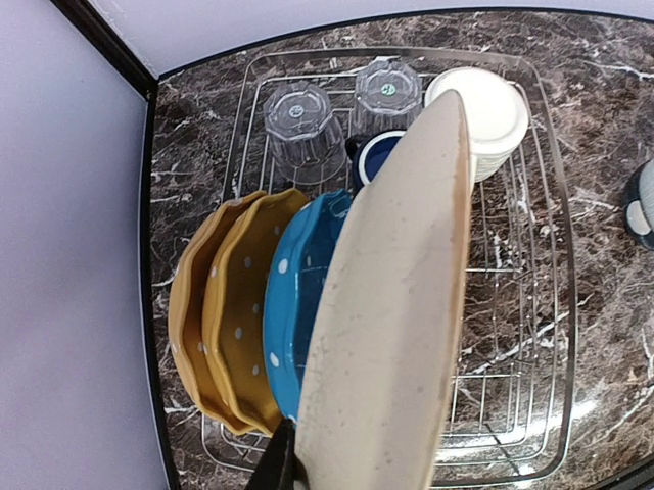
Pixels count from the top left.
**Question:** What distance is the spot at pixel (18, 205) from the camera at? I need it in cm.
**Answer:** 27.2 centimeters

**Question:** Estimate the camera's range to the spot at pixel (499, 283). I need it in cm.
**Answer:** 35.0 centimeters

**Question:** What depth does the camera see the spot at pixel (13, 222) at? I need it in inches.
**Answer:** 10.4 inches

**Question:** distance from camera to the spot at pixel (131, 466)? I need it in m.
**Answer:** 0.343 meters

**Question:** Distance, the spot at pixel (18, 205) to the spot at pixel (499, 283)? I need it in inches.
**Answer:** 20.7 inches

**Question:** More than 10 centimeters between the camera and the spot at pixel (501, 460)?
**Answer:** yes

